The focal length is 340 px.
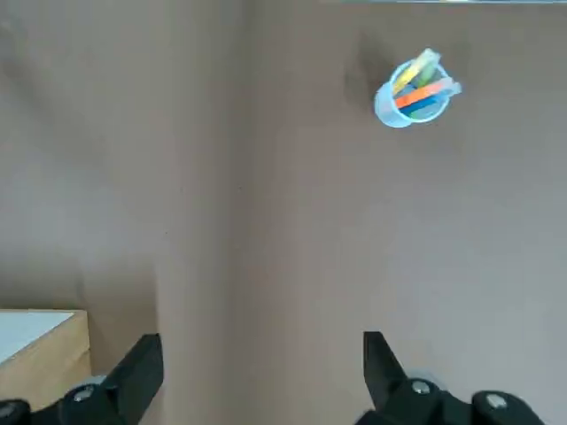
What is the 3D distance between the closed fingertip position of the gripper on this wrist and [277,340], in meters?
0.524

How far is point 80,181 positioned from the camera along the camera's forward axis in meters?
0.613

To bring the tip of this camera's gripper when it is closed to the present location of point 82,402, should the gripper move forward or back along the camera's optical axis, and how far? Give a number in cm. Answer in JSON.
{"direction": "back", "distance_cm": 6.3}

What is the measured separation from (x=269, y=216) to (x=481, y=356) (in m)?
0.481

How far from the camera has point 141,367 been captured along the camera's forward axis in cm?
11.8

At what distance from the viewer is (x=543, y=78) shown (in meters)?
0.582

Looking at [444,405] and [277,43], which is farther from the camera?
[277,43]

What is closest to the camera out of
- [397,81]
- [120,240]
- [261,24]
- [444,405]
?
[444,405]

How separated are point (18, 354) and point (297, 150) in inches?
20.55

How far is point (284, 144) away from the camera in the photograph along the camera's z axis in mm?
601

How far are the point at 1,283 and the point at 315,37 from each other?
72.8 centimetres

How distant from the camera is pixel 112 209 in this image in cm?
61.9

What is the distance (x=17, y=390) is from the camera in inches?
18.77

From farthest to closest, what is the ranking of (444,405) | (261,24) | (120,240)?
1. (120,240)
2. (261,24)
3. (444,405)

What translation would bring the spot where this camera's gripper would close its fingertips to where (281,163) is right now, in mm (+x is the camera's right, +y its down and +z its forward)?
(2, -144, 449)

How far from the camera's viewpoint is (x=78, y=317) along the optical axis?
0.619m

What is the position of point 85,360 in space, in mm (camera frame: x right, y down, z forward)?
(-373, 275, 637)

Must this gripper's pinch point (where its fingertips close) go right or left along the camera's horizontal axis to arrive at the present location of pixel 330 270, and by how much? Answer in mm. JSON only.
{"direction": "right", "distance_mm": 91}

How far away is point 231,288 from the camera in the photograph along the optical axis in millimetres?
634

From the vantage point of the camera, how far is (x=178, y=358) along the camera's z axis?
2.142 feet

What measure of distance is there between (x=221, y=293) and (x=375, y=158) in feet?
1.217

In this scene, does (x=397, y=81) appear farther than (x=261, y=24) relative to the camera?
No

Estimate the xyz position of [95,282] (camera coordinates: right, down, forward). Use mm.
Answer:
(-354, 127, 636)

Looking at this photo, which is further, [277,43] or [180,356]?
[180,356]

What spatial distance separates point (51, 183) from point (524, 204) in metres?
0.851

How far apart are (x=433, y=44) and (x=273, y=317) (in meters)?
0.557

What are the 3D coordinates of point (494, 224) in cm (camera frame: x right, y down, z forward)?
(37.9, 1.9, 61.4)
